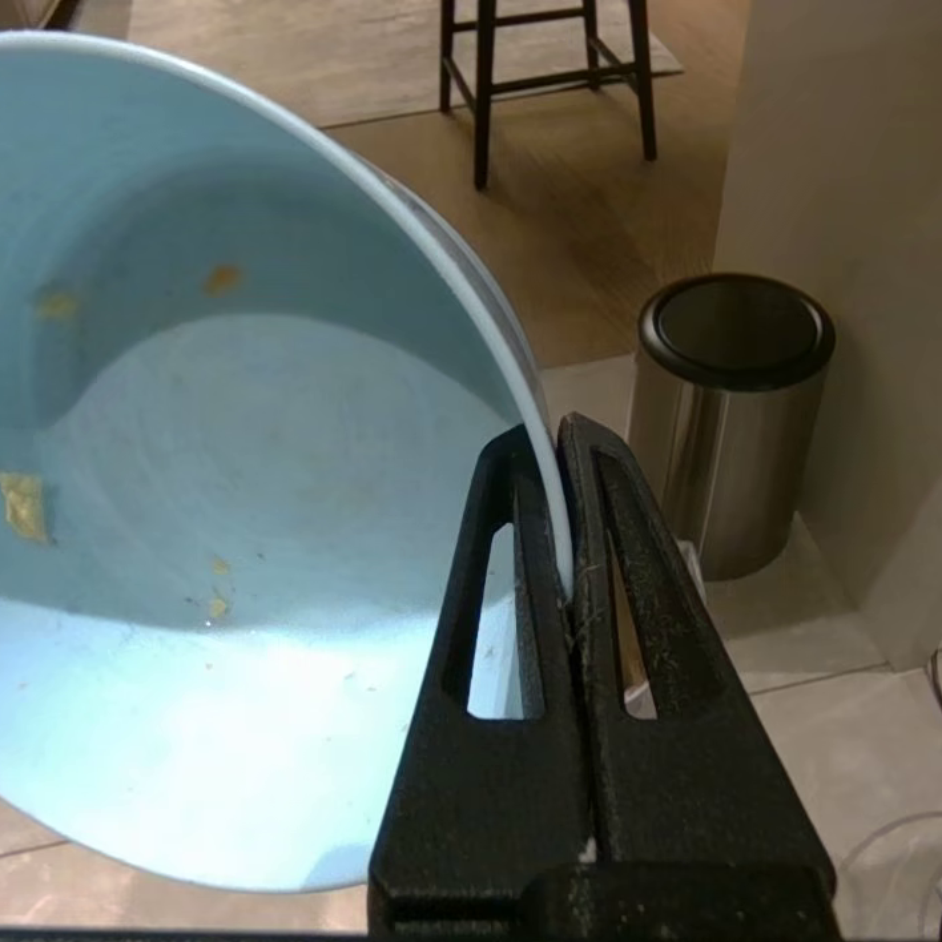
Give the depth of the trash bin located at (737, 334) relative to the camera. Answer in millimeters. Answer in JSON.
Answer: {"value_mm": 927}
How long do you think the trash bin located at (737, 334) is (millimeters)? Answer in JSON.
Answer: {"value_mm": 315}
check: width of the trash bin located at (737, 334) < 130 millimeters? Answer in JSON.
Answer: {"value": false}
